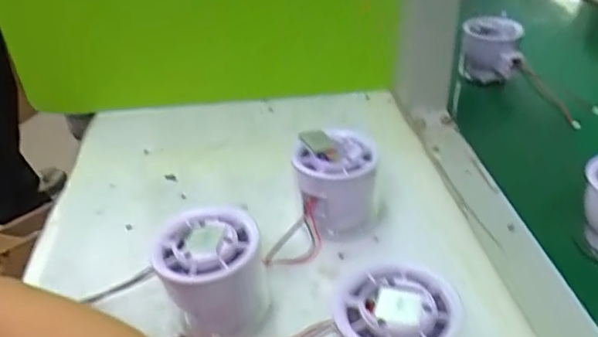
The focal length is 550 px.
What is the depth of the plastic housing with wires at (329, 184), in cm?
37.3
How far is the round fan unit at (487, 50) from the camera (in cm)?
57.5
